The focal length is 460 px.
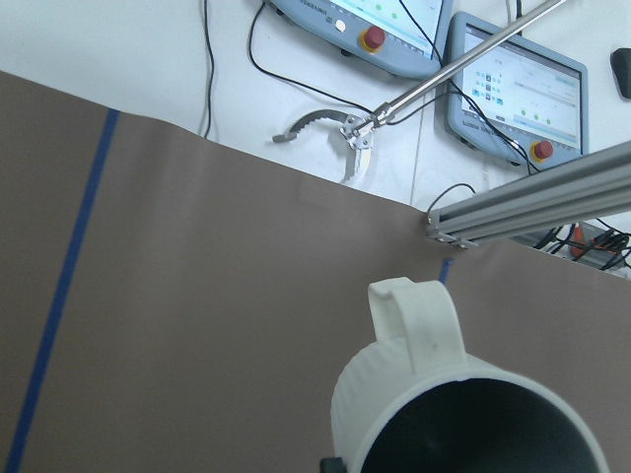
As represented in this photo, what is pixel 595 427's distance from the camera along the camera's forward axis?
619 millimetres

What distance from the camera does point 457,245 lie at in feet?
1.89

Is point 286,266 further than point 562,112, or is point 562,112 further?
point 562,112

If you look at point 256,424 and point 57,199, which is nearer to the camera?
point 57,199

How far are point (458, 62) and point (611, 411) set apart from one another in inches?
21.72

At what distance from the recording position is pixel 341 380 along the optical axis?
8.27 inches

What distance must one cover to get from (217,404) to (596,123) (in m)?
0.87

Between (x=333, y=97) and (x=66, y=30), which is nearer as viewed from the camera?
(x=66, y=30)

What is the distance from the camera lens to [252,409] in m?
0.45

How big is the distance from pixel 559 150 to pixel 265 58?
52.0 centimetres

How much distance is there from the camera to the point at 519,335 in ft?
1.95

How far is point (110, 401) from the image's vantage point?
0.41 m

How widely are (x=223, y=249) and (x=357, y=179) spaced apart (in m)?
0.26

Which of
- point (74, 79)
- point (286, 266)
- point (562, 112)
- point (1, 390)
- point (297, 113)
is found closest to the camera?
point (1, 390)

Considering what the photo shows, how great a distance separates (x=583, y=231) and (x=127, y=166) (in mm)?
733

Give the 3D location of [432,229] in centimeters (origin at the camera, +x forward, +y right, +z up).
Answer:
(54.8, 13.9, 1.2)

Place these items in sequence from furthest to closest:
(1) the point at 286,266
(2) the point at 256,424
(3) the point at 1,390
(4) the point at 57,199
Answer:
(1) the point at 286,266
(2) the point at 256,424
(4) the point at 57,199
(3) the point at 1,390

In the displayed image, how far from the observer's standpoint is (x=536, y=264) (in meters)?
0.63

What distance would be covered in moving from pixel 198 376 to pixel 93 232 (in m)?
0.17

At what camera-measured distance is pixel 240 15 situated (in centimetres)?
63.3

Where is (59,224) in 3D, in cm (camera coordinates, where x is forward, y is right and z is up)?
(41.6, -23.3, 1.4)

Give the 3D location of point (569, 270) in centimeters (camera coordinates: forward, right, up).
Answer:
(64.9, 35.9, -4.4)

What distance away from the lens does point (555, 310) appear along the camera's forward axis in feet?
2.05
